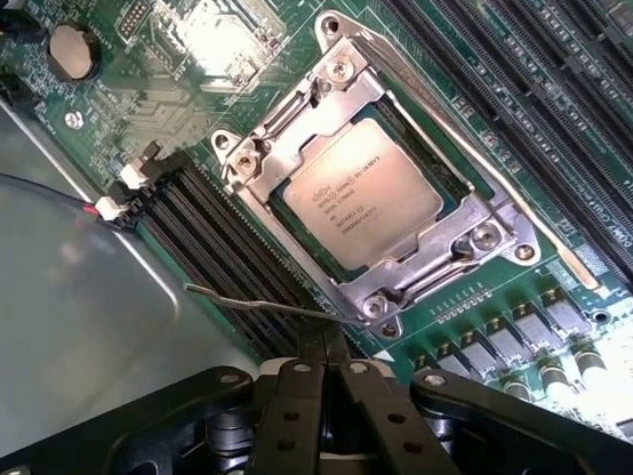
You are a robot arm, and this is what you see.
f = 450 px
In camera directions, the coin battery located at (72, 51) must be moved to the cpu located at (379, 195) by 4.4 inches to the right, 2.2 inches down and 1.0 inches back.
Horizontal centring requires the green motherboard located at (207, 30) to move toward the right.
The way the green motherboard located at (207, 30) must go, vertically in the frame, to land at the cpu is down.
